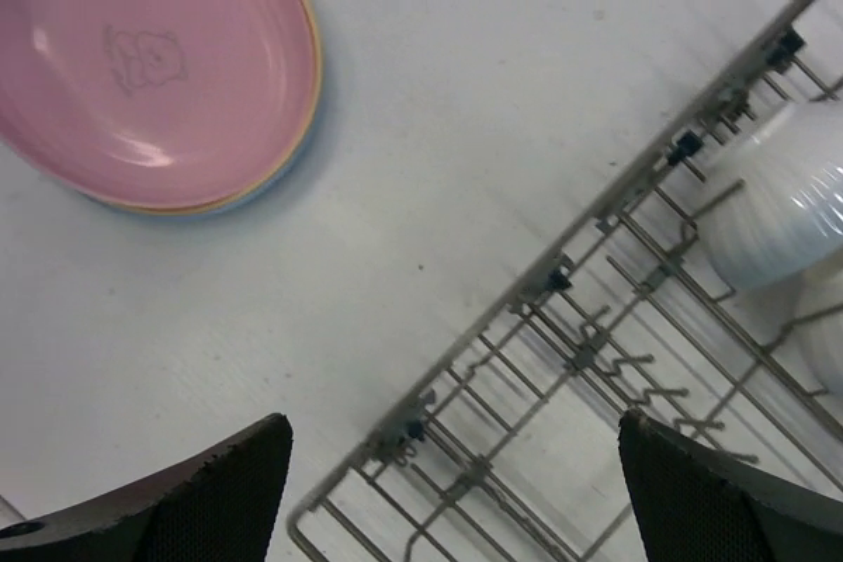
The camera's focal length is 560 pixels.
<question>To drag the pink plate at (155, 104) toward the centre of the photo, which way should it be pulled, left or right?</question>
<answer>right</answer>
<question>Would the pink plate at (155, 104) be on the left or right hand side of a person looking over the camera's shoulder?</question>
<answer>left</answer>
